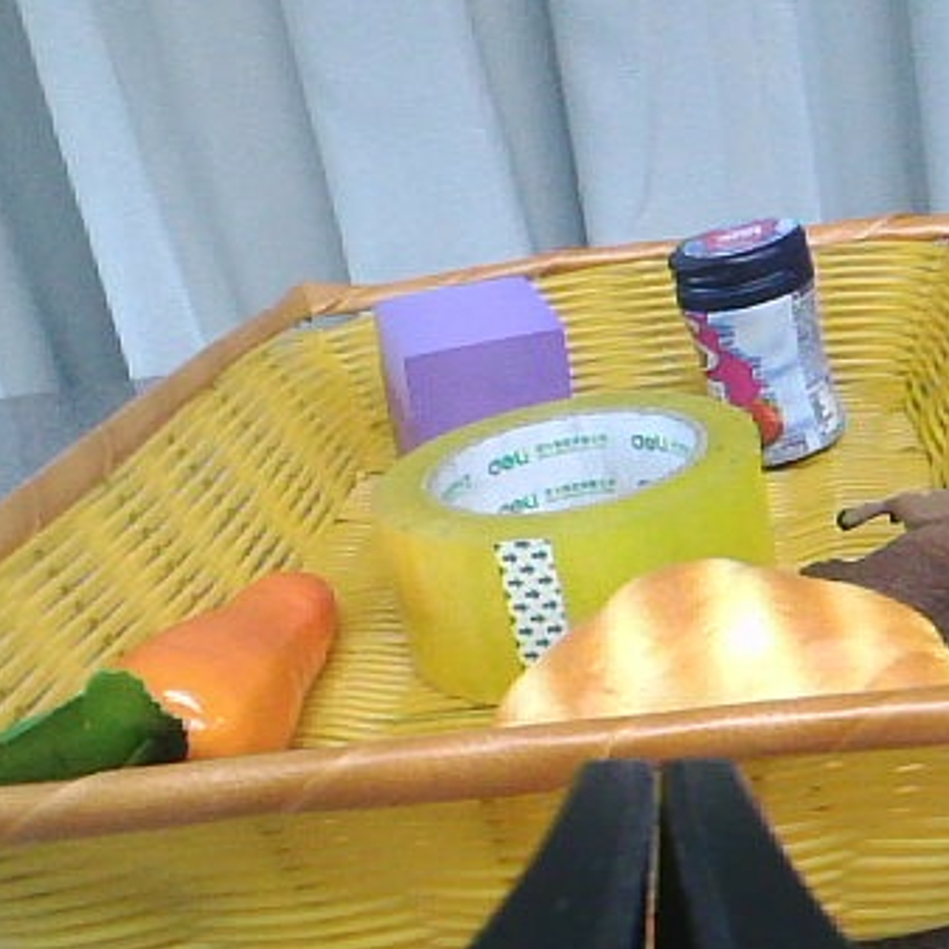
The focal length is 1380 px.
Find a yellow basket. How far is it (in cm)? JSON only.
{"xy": [321, 871], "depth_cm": 24.1}
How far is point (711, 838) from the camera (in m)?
0.096
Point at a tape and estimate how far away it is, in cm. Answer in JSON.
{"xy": [621, 498], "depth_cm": 35.0}
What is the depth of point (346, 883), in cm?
24.3
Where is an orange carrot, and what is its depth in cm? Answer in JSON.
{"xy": [228, 669], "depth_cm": 32.6}
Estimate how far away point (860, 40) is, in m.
0.720
